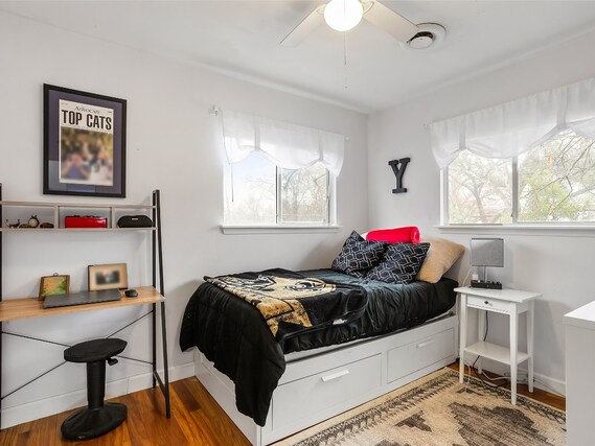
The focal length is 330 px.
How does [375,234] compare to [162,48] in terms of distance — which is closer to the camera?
[162,48]

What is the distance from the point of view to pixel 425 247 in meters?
2.77

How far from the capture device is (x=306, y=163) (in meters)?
3.25

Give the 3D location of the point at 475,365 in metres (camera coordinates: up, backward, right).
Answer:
(-1.18, -2.68, 1.48)

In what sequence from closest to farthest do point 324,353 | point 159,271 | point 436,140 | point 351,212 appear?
1. point 324,353
2. point 159,271
3. point 436,140
4. point 351,212

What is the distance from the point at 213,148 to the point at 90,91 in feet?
2.98

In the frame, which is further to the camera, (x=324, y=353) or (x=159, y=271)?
(x=159, y=271)

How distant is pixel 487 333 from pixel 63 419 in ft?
10.3

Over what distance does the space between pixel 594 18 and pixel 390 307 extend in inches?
89.8

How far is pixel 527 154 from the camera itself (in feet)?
8.27

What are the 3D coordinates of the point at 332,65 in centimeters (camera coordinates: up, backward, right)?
(129, -269, 29)

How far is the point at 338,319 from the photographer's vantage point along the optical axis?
2021 millimetres

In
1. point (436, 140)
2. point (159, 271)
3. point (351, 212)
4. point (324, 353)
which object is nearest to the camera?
point (324, 353)

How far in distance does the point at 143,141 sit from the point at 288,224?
4.70ft

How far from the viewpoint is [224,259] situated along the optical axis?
283 centimetres

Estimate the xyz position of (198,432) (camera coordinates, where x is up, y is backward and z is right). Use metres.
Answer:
(-1.22, -1.94, -0.58)

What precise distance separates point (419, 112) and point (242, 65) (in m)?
1.78

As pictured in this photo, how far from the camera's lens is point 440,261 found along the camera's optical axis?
275 centimetres

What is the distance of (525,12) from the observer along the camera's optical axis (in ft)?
6.45

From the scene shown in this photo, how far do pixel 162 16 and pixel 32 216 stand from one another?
1.49 metres

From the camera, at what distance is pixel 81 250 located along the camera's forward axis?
2.28 metres

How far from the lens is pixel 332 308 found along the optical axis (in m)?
1.98

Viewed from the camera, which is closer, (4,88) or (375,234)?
(4,88)
